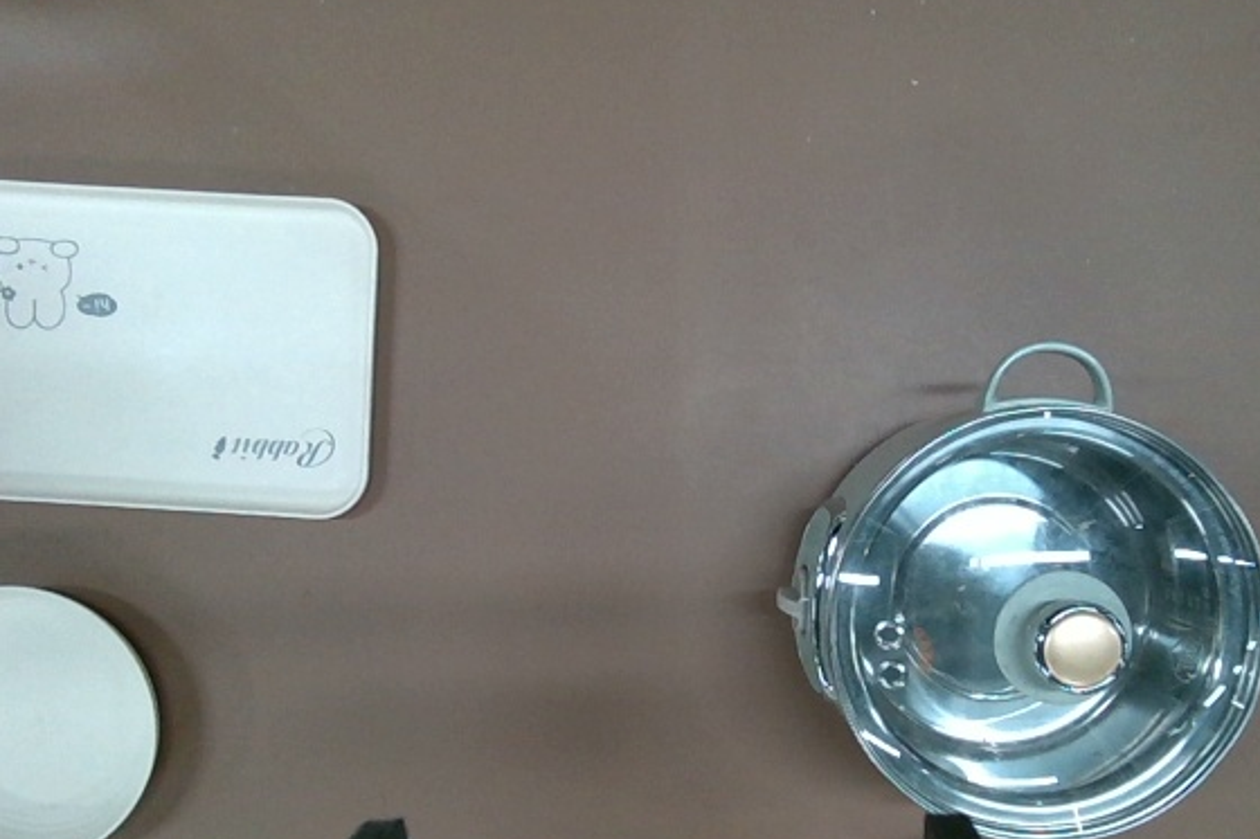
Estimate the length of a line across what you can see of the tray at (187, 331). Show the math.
Actual span ≈ 22.0 cm
Opposite edges: (174, 510), (191, 193)
Apparent span = √((191 − 174)² + (510 − 193)²) = 317 px
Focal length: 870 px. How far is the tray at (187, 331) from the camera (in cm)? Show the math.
Distance = focal length × actual span ÷ apparent span = 870 × 22.0 ÷ 317 = 60.4 cm
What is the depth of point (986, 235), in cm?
59.0
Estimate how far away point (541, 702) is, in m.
0.615
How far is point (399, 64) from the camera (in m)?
0.592
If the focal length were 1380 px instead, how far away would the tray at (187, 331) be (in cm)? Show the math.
Distance = focal length × actual span ÷ apparent span = 1380 × 22.0 ÷ 317 = 95.8 cm
